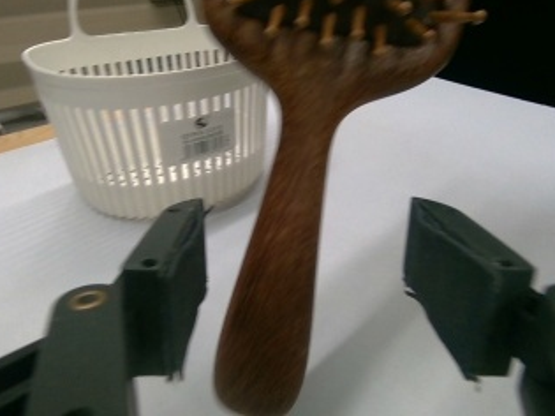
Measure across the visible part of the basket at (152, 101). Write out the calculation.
Physical size ~ 13.5 cm
Opposite edges: (44, 105), (265, 105)
Size in the image = 265 - 44 = 221 px
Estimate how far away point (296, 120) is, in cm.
11.9
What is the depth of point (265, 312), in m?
0.113
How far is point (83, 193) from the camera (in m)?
0.263
